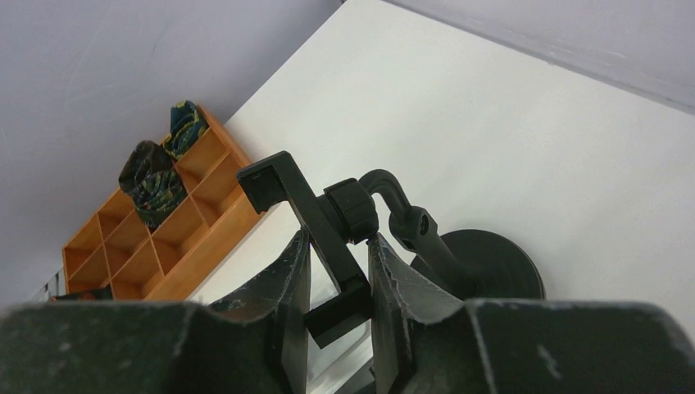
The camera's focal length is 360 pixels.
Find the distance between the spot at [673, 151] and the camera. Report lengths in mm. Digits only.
293
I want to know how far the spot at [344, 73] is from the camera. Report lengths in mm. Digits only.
532
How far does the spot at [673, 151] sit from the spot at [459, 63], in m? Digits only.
0.236
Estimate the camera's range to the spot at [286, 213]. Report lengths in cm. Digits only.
46.5
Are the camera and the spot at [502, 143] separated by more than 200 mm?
Yes.
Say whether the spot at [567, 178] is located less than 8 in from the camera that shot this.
No.
